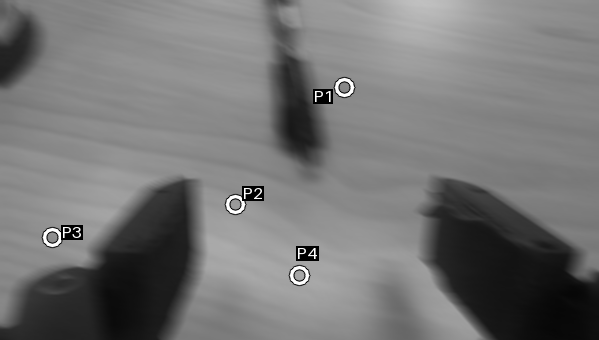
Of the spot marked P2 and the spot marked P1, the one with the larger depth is the spot marked P1.
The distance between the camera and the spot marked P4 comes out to 12.5 centimeters.
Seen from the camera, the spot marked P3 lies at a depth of 13.3 centimeters.
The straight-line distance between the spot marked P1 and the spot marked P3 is 13.2 centimeters.
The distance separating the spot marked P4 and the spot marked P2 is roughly 3.6 centimeters.
